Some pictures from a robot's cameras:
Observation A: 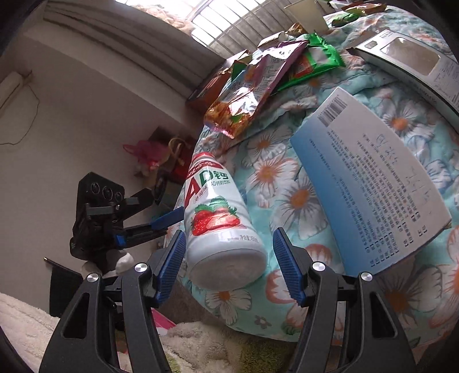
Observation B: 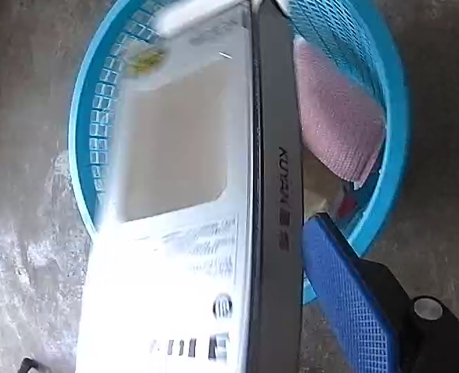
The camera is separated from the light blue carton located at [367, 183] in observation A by 0.081 m.
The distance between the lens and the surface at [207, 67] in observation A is 1.197 m.
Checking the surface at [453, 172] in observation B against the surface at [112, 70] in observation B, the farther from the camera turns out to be the surface at [453, 172] in observation B.
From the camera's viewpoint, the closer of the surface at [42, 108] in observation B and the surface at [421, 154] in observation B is the surface at [421, 154] in observation B.
